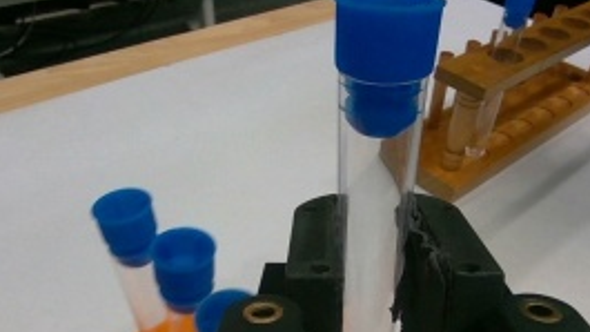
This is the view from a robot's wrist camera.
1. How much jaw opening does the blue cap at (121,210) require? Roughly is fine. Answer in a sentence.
The breadth of the blue cap at (121,210) is about 14 millimetres.
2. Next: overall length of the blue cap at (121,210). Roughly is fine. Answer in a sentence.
End to end, the blue cap at (121,210) spans about 22 millimetres.
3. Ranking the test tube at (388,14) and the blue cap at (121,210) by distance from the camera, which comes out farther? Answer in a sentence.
As for the test tube at (388,14) and the blue cap at (121,210), the farther away is the blue cap.
